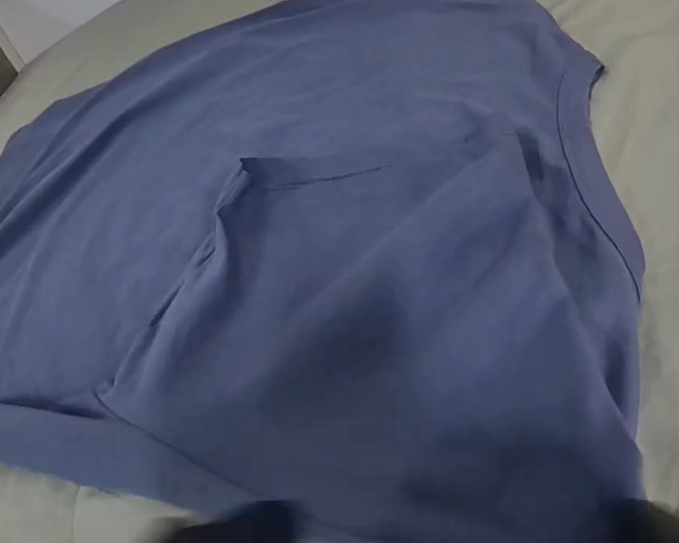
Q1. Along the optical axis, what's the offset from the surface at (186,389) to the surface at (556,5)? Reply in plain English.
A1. By about 0.124 m.

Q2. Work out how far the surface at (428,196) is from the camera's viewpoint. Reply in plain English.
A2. The depth is 0.211 m.

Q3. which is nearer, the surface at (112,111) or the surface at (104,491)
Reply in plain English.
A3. The surface at (104,491) is closer to the camera.

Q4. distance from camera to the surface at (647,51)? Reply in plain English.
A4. About 0.248 m from the camera.

